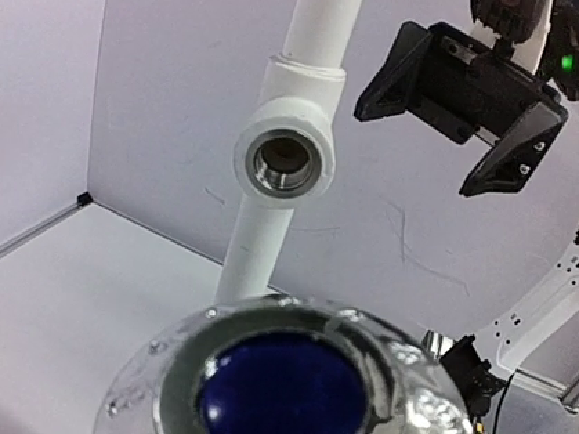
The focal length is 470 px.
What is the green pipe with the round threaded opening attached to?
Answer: The pipe with the round threaded opening is white, not green, and it continues out of view at the top of the photo, so what holds it there can't be seen.
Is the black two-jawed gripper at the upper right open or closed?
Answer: It's open.
distance from camera to the spot at column 496, row 358? Use m.
Answer: 0.505
Quick one: depth of the spot at column 166, row 17? Use m.
Answer: 0.740
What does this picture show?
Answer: A white pipe with a threaded side opening stands against pale walls, with a clear, rounded object with a dark blue centre in the foreground and black robot gripper parts on the right.
So how far away from us is the tee near column 283, row 163 in this picture? Use m.
Answer: 0.182
